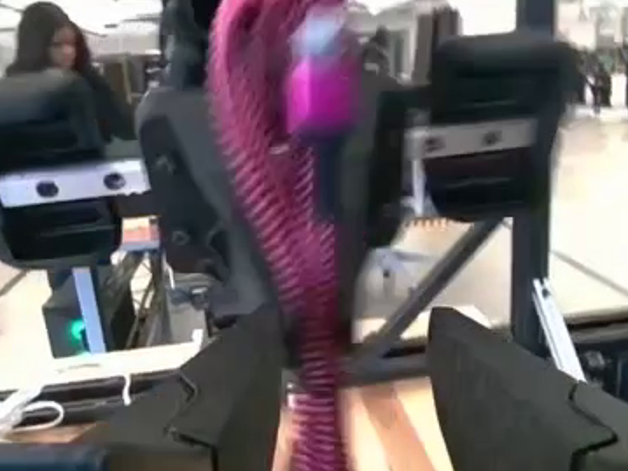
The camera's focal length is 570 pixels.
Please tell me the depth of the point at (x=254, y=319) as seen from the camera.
9.6 centimetres
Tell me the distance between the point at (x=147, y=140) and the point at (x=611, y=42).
548.5 centimetres
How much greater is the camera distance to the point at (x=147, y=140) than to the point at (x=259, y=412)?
7.7 centimetres
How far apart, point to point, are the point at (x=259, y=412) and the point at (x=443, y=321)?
3.7 centimetres
